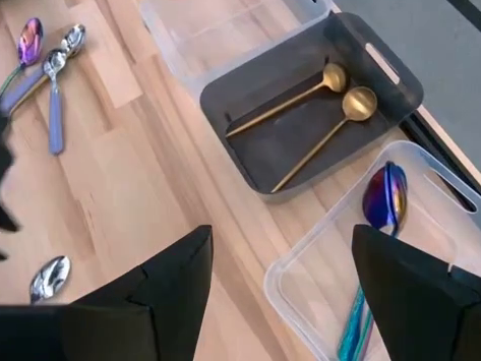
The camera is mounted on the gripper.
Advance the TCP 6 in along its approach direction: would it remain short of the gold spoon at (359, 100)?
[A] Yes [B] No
A
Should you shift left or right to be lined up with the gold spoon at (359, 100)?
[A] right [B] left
A
